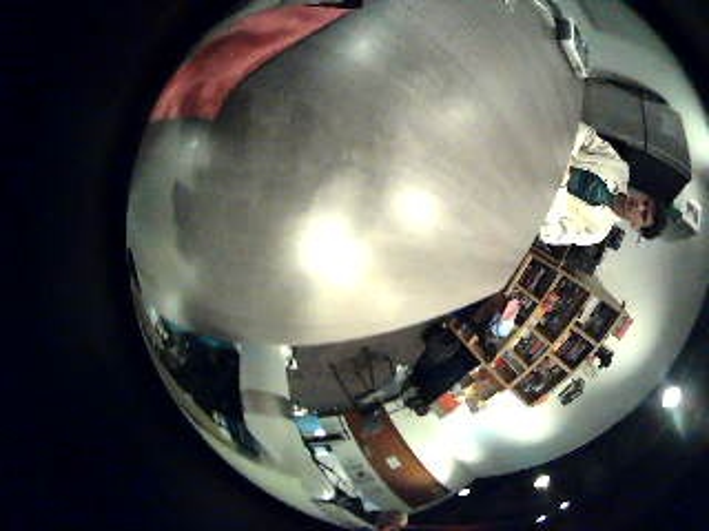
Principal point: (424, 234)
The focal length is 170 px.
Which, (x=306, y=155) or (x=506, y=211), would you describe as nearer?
(x=306, y=155)

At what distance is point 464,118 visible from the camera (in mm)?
150

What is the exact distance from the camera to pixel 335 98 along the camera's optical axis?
8.9cm

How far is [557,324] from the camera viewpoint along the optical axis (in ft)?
4.453

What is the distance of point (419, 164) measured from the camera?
0.150 meters

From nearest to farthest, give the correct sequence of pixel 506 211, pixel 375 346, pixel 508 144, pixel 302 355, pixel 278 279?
pixel 278 279 < pixel 508 144 < pixel 506 211 < pixel 302 355 < pixel 375 346

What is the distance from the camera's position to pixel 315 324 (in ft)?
0.525

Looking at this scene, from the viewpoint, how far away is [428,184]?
164 millimetres

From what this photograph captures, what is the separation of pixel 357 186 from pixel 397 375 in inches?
116.09

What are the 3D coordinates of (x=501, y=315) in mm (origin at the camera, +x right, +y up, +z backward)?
(605, -648, -1169)

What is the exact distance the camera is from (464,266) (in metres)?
0.265

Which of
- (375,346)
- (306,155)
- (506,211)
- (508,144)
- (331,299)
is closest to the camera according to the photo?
(306,155)

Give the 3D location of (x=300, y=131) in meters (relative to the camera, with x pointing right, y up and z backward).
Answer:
(-0.089, 0.072, -0.087)

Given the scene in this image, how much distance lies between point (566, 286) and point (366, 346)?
2147mm

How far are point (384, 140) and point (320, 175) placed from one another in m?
0.058

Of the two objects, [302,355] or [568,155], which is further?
[302,355]

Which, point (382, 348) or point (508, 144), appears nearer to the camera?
point (508, 144)

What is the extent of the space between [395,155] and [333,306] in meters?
0.172

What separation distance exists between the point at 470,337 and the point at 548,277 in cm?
123.8

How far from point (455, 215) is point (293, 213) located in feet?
0.557

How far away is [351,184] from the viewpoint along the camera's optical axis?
0.125 metres

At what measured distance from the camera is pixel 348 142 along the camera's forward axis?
0.110 meters

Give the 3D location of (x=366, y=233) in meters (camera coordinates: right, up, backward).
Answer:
(-0.056, 0.000, -0.151)
